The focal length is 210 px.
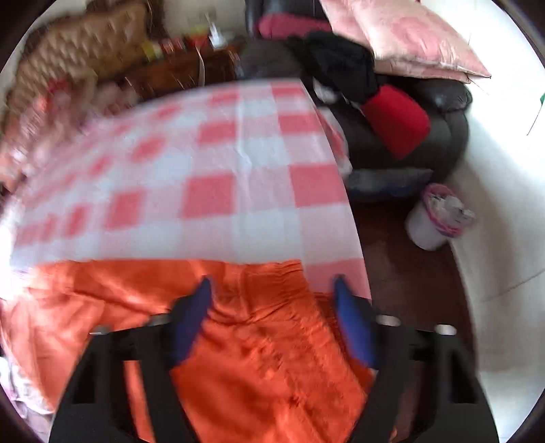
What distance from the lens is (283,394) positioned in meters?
0.095

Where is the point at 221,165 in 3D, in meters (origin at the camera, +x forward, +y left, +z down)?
(0.224, 0.059, -0.068)

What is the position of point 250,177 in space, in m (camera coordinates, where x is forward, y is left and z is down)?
(0.213, 0.024, -0.051)

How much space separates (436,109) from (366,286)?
80.9cm

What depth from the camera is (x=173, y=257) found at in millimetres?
174

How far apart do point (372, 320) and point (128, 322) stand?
159 mm

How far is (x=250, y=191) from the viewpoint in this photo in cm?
20.4

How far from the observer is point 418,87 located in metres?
0.517

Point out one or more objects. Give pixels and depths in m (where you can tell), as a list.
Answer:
- pants [238, 340]: 0.112 m
- white bin [433, 222]: 0.640 m
- dark sofa [448, 131]

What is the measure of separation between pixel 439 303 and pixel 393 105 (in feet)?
2.680

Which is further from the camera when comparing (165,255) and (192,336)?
(165,255)

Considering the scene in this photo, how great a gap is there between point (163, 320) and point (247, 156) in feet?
0.649

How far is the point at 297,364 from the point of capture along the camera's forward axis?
103 millimetres

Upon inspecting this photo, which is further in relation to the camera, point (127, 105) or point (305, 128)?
point (127, 105)

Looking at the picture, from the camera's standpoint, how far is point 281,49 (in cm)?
48.2

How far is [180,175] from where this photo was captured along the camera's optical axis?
221 mm

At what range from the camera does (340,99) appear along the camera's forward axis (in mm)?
513

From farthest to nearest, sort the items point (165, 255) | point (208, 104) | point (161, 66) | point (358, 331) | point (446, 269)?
point (446, 269)
point (161, 66)
point (208, 104)
point (165, 255)
point (358, 331)
